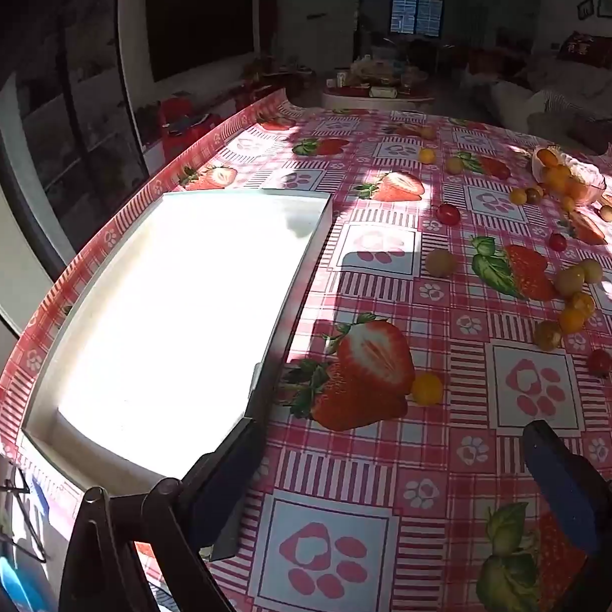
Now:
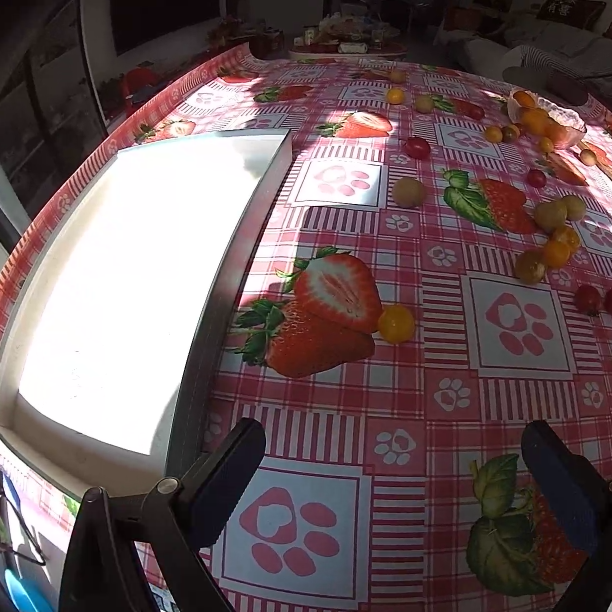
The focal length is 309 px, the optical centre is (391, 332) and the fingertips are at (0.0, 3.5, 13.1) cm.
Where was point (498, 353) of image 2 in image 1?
[515, 414]
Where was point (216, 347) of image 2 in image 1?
[267, 400]
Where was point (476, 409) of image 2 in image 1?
[492, 463]
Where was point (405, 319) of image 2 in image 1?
[434, 384]
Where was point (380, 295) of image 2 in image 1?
[414, 361]
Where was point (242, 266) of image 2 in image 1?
[289, 326]
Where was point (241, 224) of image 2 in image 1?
[291, 291]
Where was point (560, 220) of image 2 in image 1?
[578, 286]
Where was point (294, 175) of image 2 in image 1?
[335, 238]
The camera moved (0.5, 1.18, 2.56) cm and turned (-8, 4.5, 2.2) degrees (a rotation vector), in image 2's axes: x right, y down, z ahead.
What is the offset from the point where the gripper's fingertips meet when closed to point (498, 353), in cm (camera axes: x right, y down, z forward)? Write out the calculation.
In image 1: (515, 414)
Lens distortion: too large to triangulate
Depth by eye: about 16.9 cm
Right of the camera: about 6.1 cm
Down from the camera: about 1.2 cm
From the fingertips = (right, down, depth) - fingertips = (6.1, 1.2, 16.9) - (0.0, 3.5, 13.1) = (6.1, -2.3, 3.8) cm
Would the fingertips close on that exact spot? no
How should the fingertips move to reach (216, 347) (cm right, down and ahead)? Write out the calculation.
In image 1: (267, 400)
Lens distortion: too large to triangulate
Depth by eye: about 13.9 cm
Right of the camera: about -8.9 cm
Down from the camera: about 0.8 cm
From the fingertips = (right, down, depth) - fingertips = (-8.9, 0.8, 13.9) - (0.0, 3.5, 13.1) = (-8.9, -2.7, 0.8) cm
Would the fingertips close on that exact spot? no
